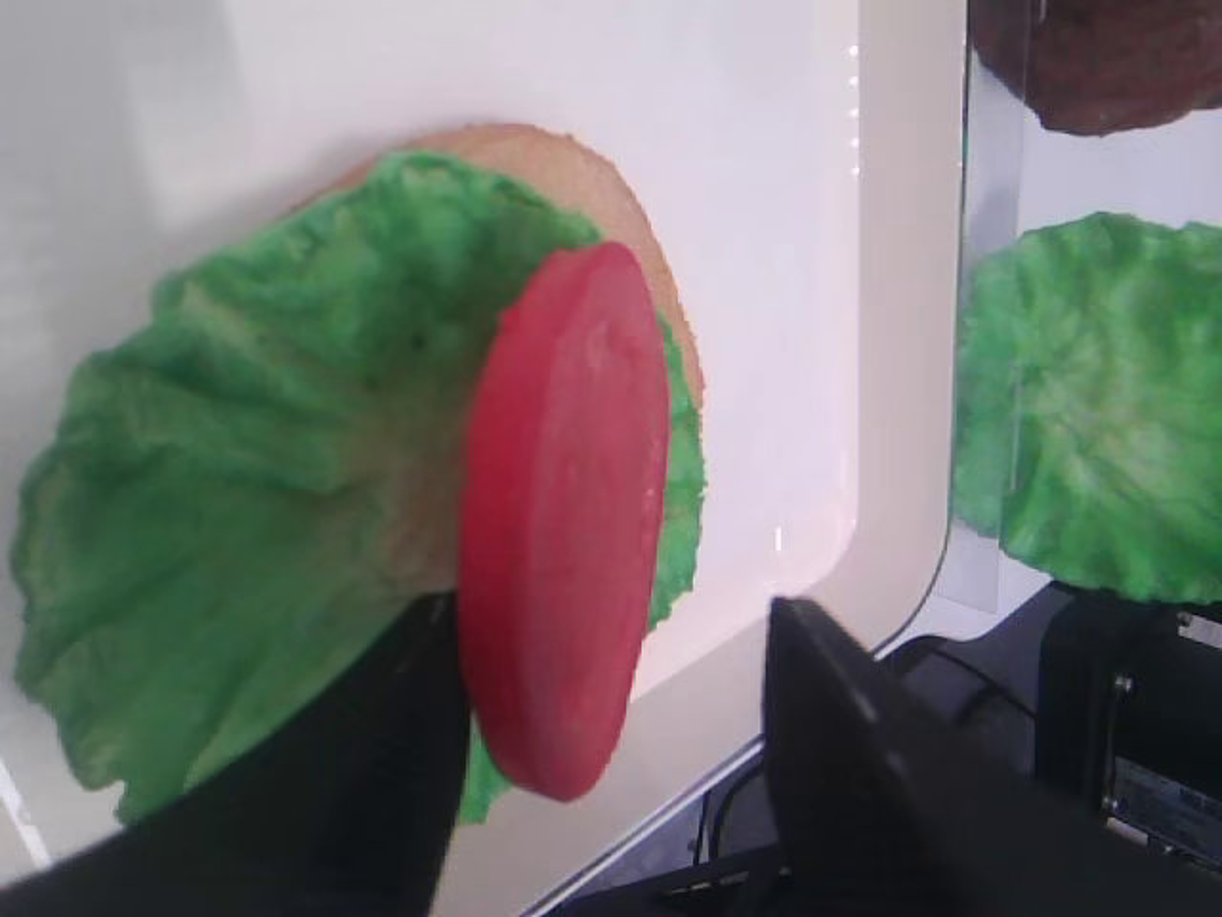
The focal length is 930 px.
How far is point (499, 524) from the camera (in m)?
0.107
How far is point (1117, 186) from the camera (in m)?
0.357
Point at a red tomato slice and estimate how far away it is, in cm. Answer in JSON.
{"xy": [569, 415], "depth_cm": 11.4}
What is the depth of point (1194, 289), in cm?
25.4
